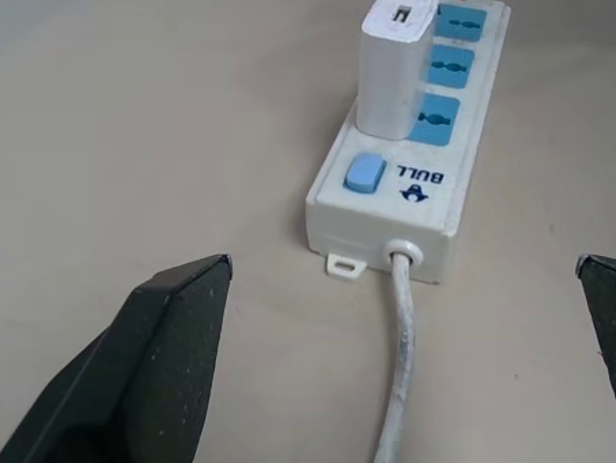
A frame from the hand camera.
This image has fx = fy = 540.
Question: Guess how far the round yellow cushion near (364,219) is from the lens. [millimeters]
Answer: no round yellow cushion in this image

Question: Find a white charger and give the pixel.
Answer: (392,64)

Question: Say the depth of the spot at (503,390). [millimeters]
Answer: 182 millimetres

